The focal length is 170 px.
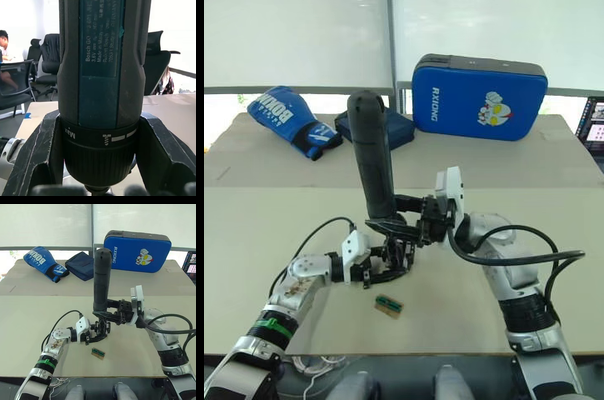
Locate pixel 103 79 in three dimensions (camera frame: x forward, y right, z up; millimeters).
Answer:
(62, 2, 7)

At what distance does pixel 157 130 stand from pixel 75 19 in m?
0.05

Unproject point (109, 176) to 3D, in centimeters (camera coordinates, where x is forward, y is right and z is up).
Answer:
(7.9, 0.5, -3.6)

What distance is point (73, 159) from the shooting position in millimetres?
78

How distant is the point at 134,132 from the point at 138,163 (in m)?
0.02

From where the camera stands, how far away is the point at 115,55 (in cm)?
6.1

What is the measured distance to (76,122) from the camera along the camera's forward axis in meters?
0.07

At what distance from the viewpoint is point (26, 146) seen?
62mm

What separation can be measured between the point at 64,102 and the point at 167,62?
1.16 meters

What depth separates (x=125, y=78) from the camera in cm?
6.4

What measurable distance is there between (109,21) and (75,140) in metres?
0.05

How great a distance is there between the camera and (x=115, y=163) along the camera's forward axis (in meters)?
0.08

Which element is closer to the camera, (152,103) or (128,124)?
(128,124)

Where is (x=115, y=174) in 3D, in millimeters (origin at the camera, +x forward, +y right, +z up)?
(80, 8, -36)

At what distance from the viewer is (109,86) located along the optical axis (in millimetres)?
63

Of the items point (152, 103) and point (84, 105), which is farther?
point (152, 103)

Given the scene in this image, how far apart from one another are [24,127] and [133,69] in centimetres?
46.1

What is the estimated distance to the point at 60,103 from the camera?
0.234 ft

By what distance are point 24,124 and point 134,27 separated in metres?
0.48

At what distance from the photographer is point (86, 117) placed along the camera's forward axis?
6.6 centimetres

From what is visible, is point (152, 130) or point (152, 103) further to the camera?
point (152, 103)
